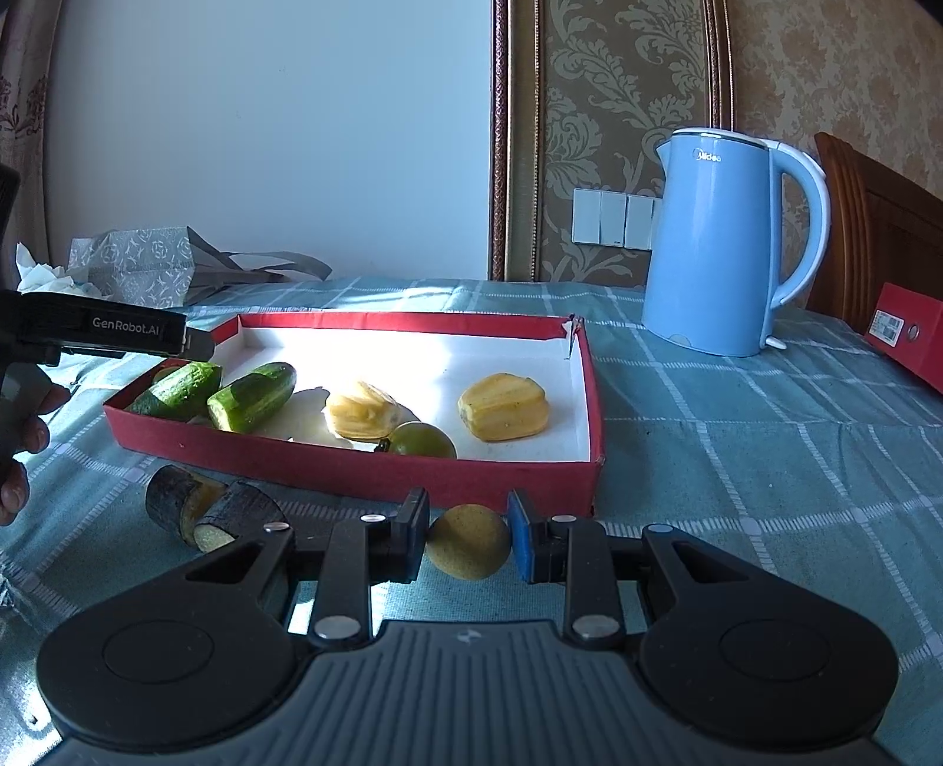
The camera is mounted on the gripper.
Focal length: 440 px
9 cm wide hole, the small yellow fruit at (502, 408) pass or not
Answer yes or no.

Yes

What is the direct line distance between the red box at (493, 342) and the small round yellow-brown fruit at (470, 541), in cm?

25.5 cm

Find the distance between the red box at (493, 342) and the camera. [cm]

36.0 cm

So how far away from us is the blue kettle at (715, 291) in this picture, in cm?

38.4 cm

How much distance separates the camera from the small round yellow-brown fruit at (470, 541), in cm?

12.0 cm

